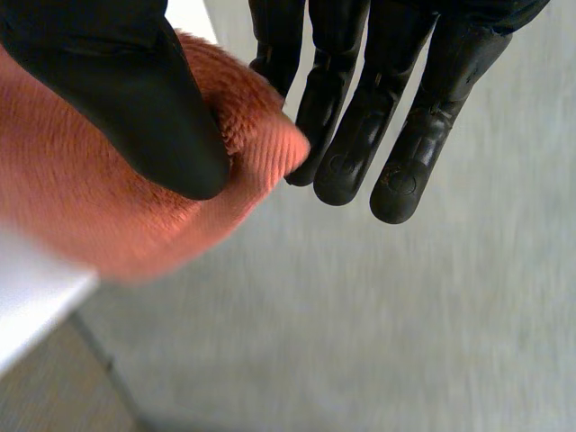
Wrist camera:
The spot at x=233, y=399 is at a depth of 99.6 cm.
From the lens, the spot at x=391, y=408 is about 87.6 cm away.
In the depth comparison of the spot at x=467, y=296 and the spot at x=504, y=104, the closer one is the spot at x=504, y=104.
